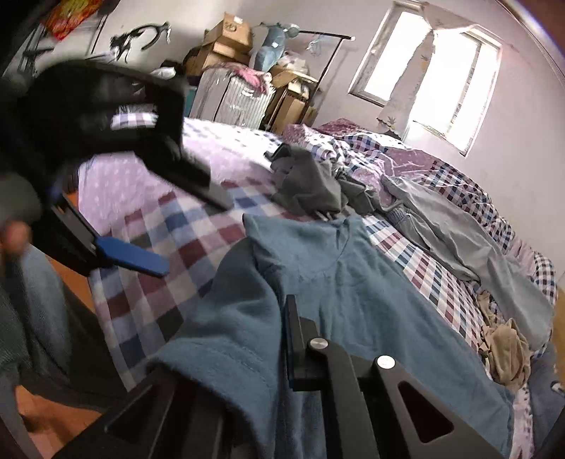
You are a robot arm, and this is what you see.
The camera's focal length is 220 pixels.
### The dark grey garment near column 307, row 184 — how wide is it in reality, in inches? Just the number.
4.1

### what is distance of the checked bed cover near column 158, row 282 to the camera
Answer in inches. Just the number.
7.0

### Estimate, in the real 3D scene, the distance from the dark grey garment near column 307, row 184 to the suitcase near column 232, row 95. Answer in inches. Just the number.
42.6

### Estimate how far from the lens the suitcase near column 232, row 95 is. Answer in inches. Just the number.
39.7

